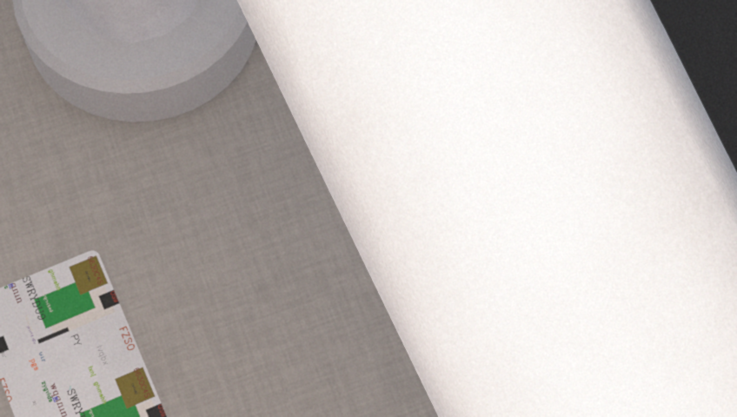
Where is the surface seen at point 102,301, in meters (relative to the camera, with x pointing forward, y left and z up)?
(0.654, 0.107, -0.037)

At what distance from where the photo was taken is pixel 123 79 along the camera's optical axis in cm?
65.3

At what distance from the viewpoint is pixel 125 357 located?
0.65 meters

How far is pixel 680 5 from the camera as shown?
1.49 metres

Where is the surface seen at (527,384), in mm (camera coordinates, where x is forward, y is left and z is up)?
(233, -23, -25)

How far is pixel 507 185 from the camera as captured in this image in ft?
0.76

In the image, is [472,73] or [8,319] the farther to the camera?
[8,319]

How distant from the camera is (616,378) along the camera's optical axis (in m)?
0.23

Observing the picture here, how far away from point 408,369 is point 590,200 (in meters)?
0.42

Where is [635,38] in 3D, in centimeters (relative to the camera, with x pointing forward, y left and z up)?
(24.0, -3.9, 2.5)

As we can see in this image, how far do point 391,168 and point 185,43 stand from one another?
0.43 meters

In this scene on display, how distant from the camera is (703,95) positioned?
1.46 m

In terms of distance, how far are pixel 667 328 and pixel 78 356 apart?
1.465 feet

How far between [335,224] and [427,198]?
17.02 inches

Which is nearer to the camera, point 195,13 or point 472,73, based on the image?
point 472,73

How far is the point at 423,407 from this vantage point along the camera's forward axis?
0.64m

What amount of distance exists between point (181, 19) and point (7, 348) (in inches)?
5.86

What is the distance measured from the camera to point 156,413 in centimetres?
63.7

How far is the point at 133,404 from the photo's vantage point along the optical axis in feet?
2.09

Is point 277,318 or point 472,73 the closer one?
point 472,73
